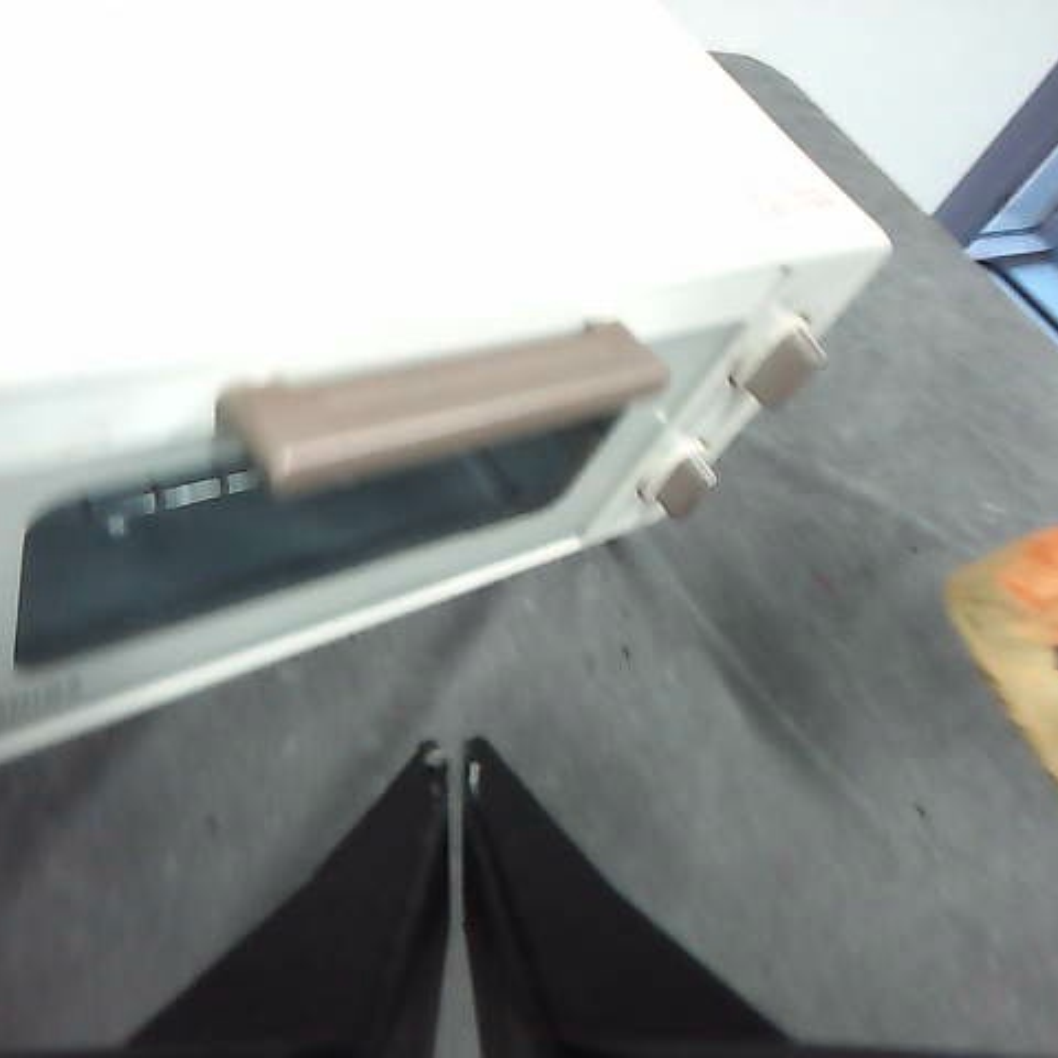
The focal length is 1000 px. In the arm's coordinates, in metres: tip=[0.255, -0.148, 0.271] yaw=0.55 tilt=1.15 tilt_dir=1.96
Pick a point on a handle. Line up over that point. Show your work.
Handle: pixel (441, 408)
Spot straight below the gripper: below the image
Error right in the image ≈ 0.013 m
Error up in the image ≈ 0.126 m
Image right, in the arm's axes = (cos(yaw), sin(yaw)) = (cos(0.55), sin(0.55)) = (0.853, 0.523)
Image up, in the arm's axes = (-sin(yaw), cos(yaw)) = (-0.523, 0.853)
Move = error right * image right + error up * image up = 0.013 * (0.853, 0.523) + 0.126 * (-0.523, 0.853) = (-0.055, 0.114) m
Goal = tip + move = (0.255, -0.148) + (-0.055, 0.114) = (0.200, -0.034) m
Distance to move = sqrt((-0.055)^2 + 0.114^2) = 0.127 m
Lined up already (within 0.02 m)? 0.127 >= 0.02, so no
